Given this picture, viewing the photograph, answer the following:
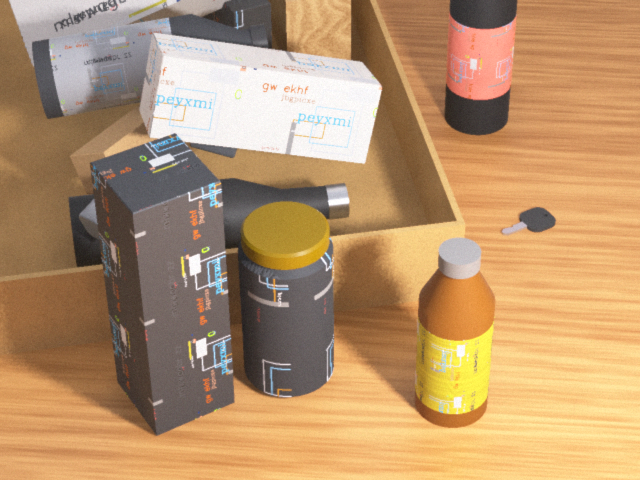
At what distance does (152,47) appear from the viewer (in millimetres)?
1335

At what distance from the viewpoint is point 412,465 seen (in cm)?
117.2

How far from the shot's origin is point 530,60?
158.3 cm

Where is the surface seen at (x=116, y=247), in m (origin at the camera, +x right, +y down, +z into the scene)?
(-0.142, 0.005, 1.119)

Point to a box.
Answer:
[258,98]

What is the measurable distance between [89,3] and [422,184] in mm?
358

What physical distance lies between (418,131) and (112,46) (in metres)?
0.274

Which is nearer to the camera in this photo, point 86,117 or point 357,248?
point 357,248

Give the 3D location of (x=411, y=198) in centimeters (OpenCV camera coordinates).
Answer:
(8.1, -3.7, 141.0)

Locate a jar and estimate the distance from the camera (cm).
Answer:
[287,298], 115.5 cm

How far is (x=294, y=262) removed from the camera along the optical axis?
3.733 feet

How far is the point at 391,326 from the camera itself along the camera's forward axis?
1.287m

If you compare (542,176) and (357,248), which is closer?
(357,248)

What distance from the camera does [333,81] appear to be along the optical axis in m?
1.323

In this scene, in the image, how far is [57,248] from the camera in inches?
53.63

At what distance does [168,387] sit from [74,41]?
0.369m

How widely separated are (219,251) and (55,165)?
0.378 m

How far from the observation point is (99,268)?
1.231m

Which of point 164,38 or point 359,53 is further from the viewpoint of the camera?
point 359,53
